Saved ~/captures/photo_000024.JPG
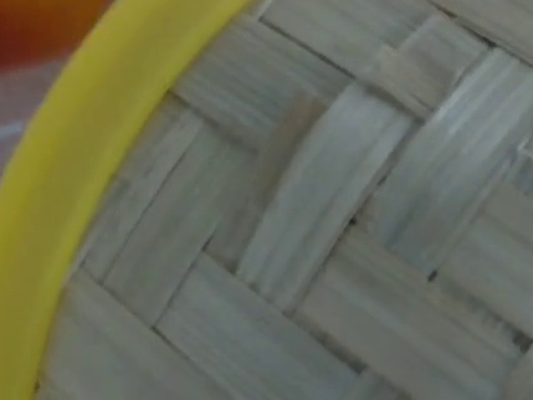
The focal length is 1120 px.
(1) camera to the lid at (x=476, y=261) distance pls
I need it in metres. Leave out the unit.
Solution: 0.151
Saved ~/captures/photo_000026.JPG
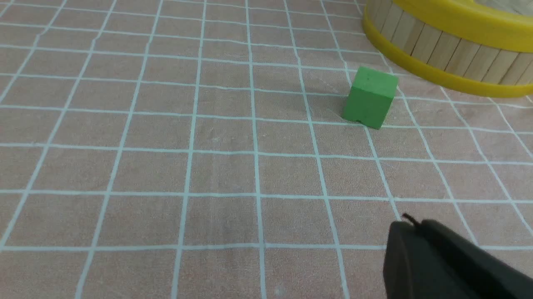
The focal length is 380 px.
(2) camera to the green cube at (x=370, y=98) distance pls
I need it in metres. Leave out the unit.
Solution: 0.301
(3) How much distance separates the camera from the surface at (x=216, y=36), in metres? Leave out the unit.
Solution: 0.387
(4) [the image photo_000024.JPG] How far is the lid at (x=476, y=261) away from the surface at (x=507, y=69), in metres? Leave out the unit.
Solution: 0.027
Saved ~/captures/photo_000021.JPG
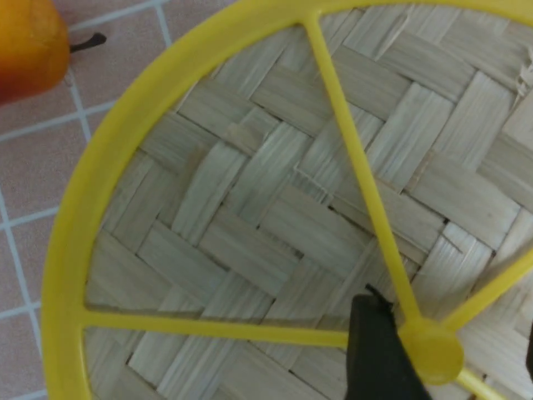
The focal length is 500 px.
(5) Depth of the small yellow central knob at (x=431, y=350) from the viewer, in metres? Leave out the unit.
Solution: 0.127
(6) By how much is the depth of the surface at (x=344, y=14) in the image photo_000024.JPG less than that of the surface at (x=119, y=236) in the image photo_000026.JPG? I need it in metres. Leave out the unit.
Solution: 0.056
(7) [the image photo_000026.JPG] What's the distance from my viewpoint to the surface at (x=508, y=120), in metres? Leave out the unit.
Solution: 0.350
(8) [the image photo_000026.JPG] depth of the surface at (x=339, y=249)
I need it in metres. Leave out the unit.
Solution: 0.231
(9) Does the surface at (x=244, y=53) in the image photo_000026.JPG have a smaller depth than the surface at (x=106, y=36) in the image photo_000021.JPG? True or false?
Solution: false
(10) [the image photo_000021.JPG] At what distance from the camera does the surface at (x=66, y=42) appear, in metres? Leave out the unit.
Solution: 0.222
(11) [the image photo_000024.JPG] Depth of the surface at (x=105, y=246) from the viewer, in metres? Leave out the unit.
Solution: 0.166
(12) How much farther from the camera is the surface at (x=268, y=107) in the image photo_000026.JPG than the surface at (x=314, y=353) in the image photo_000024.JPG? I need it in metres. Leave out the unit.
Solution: 0.163
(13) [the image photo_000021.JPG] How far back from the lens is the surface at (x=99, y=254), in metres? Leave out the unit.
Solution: 0.159
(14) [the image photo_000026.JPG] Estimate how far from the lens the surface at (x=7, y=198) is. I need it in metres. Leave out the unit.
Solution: 0.225
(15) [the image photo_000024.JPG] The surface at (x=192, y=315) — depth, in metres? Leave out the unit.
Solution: 0.161
